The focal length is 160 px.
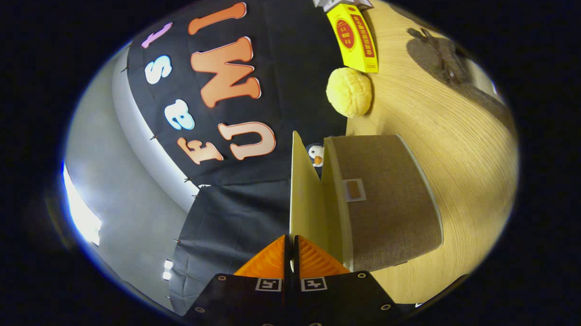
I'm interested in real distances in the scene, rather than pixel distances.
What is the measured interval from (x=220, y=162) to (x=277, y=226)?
657mm

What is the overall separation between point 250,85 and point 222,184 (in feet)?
3.42

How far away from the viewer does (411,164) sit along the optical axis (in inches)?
8.11

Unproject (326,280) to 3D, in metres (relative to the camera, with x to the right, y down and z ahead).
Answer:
(0.019, 0.071, 0.058)

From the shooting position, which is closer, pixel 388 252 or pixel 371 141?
pixel 388 252

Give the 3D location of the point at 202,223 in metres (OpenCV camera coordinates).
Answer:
(-0.703, 0.542, 1.019)

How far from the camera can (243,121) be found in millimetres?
765

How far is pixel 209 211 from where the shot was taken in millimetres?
1119

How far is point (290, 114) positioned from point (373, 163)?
1.924ft

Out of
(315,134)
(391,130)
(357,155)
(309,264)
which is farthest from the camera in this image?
(315,134)

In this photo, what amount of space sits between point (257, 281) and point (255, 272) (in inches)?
0.68

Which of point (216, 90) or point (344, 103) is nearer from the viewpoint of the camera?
point (344, 103)

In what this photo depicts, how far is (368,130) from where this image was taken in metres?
0.43

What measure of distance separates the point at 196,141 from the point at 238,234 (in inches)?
30.30

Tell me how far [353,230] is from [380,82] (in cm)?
37.5

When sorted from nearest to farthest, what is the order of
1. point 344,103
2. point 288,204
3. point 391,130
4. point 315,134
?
point 391,130, point 344,103, point 315,134, point 288,204

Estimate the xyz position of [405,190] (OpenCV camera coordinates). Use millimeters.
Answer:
(168, 44, 180)

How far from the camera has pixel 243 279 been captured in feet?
0.20

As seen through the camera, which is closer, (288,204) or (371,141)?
(371,141)

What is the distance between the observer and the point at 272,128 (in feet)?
2.63

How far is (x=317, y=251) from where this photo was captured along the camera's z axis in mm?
100

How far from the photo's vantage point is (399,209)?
0.542 ft

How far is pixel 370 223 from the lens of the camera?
164 millimetres
